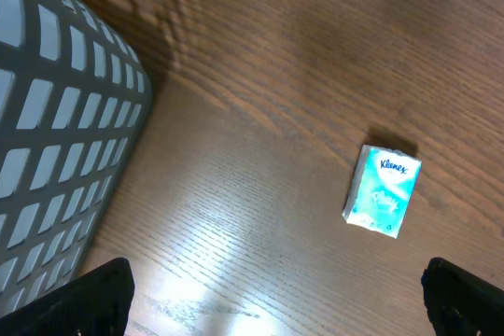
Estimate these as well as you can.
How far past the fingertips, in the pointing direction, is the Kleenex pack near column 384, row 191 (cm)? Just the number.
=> 16.7
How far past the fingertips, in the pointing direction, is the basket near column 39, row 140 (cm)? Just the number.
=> 7.2
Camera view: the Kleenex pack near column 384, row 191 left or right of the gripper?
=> right
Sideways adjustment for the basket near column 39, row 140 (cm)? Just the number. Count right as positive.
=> -11.9
